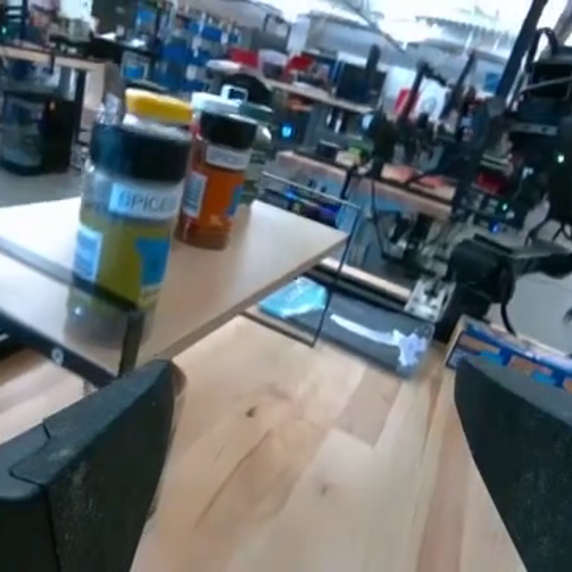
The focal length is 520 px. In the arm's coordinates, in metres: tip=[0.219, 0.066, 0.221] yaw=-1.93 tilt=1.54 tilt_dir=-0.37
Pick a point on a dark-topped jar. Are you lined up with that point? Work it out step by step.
Dark-topped jar: pixel (129, 208)
Going straight down, the gripper lands: below the picture
Gap right in the picture ≈ -0.069 m
Gap up in the picture ≈ 0.128 m
Picture right, in the arm's axes = (cos(yaw), sin(yaw)) = (cos(-1.93), sin(-1.93)) = (-0.352, -0.936)
Picture up, in the arm's axes = (-sin(yaw), cos(yaw)) = (0.936, -0.352)
Move = gap right · picture right + gap up · picture up = -0.069 · (-0.352, -0.936) + 0.128 · (0.936, -0.352) = (0.144, 0.020) m
Goal = tip + move = (0.219, 0.066) + (0.144, 0.020) = (0.363, 0.086) m
Distance to move = √(0.144² + 0.020²) = 0.145 m
Lined up (within 0.02 m)? 0.145 ≥ 0.02, so no
